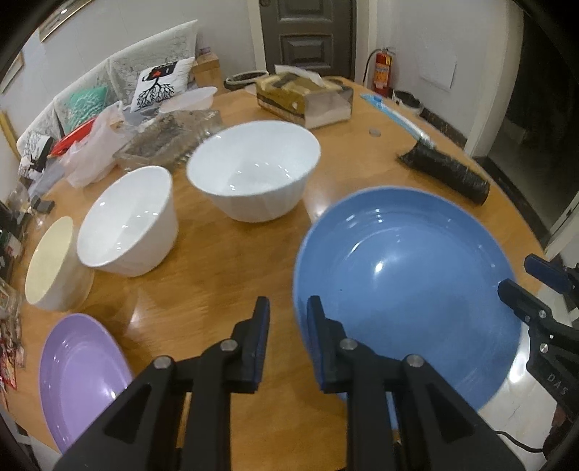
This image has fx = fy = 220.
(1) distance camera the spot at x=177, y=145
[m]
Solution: The camera is 0.256 m from the spot at x=177, y=145.
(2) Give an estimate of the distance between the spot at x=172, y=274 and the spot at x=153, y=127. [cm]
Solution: About 31.4 cm apart.
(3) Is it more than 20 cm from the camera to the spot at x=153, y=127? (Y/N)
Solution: Y
